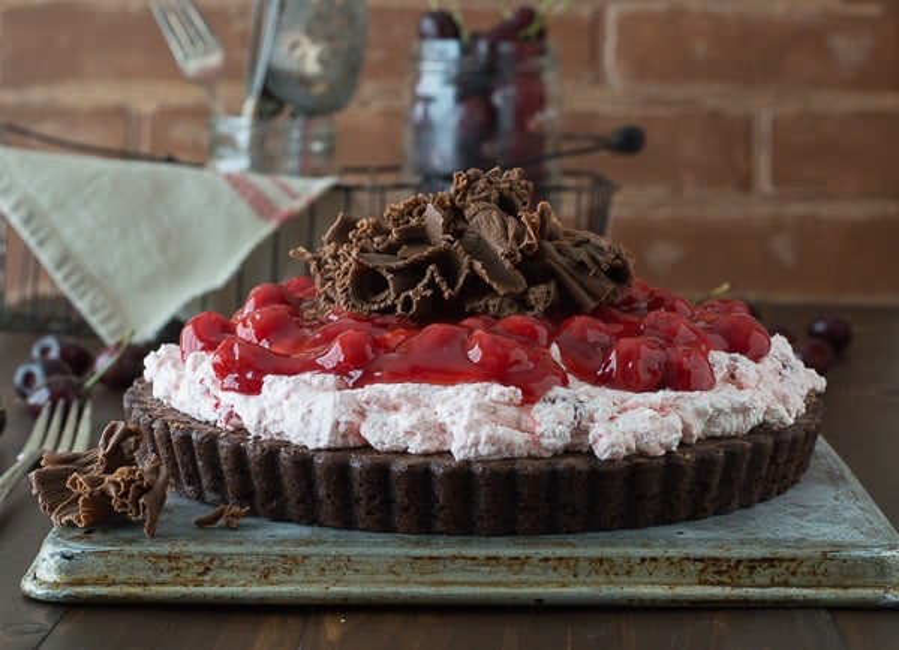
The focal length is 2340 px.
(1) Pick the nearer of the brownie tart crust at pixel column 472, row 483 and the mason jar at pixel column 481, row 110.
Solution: the brownie tart crust
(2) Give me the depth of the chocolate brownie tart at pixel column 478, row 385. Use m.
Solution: around 0.820 metres
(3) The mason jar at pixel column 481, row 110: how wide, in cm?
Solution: around 8.3 centimetres
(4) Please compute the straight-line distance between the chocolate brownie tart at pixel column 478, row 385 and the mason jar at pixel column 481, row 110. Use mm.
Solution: around 429 millimetres
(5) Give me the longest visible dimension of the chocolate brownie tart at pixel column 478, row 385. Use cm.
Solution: around 24.4 centimetres
